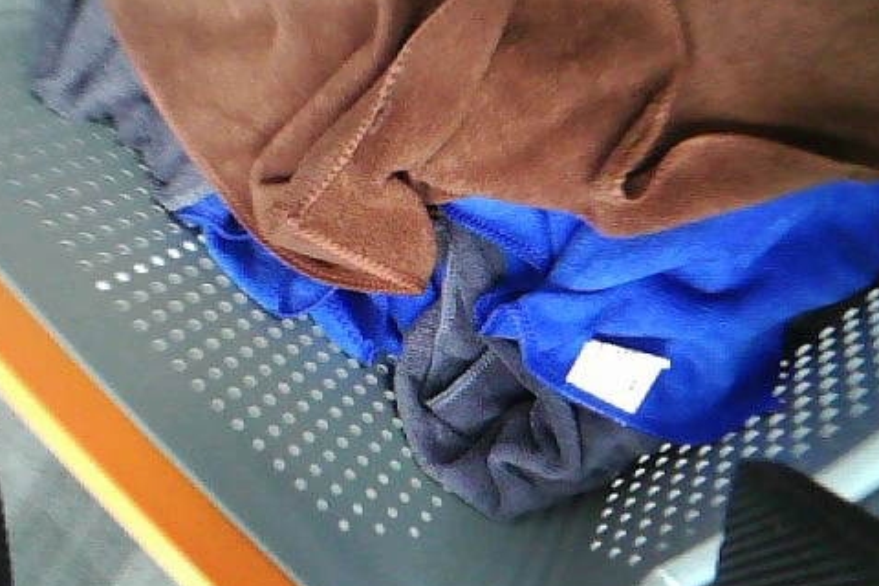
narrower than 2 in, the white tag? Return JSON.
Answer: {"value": true}
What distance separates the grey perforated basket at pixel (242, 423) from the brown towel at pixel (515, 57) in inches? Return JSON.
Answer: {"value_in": 6.2}
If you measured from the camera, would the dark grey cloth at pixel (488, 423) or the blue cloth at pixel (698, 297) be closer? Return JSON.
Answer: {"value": "blue cloth"}
